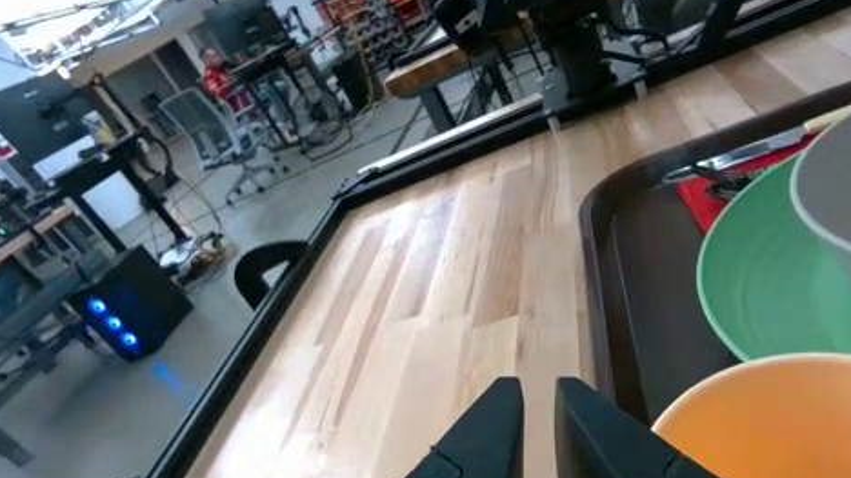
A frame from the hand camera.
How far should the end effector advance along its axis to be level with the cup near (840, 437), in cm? 5.9
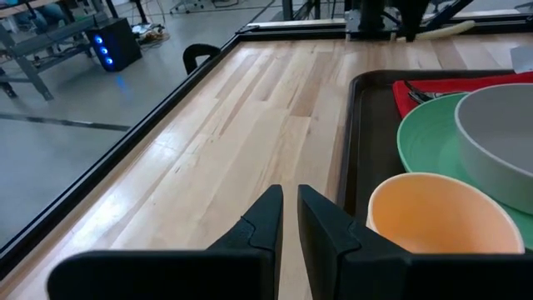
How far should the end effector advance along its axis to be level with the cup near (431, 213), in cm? 9.3
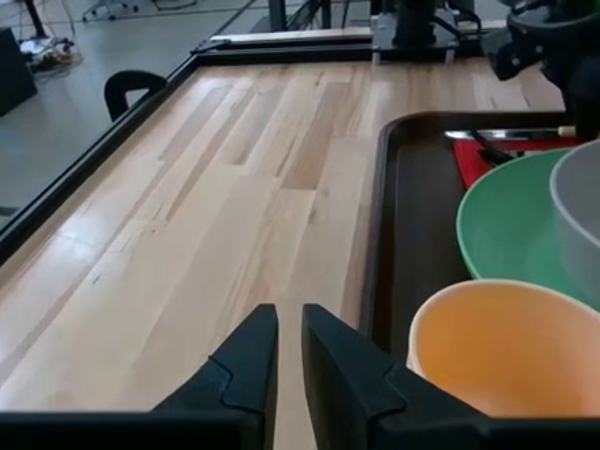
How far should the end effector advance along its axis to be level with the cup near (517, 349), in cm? 9.4
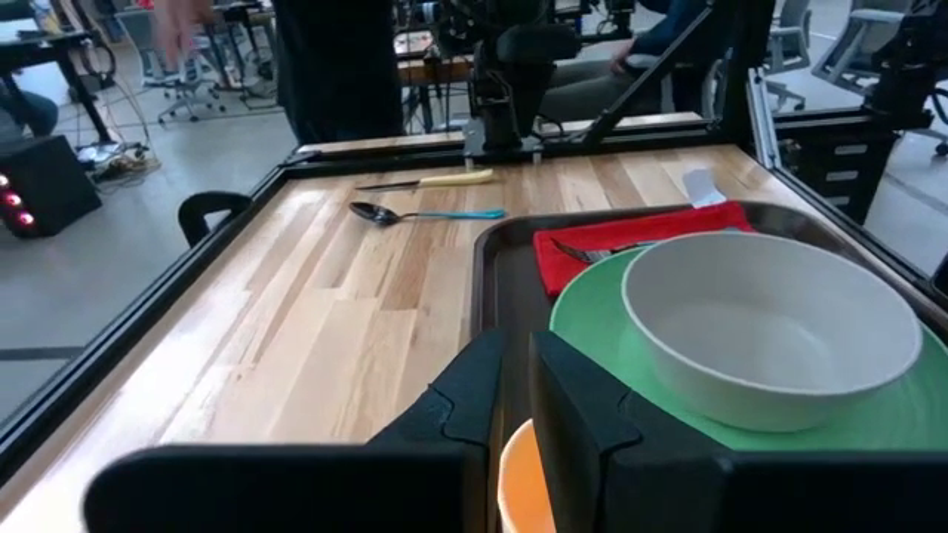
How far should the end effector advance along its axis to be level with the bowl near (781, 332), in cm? 23.4
